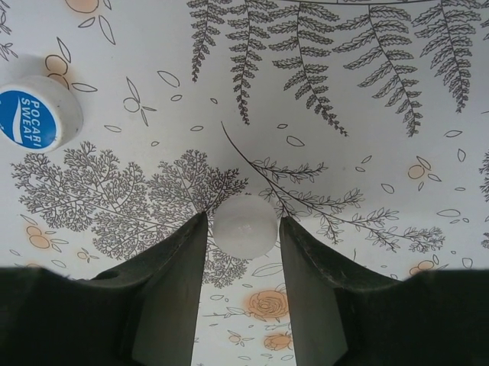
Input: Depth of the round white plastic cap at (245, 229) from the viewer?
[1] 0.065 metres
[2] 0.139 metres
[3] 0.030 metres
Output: 2
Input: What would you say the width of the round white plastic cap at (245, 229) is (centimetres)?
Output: 3.0 centimetres.
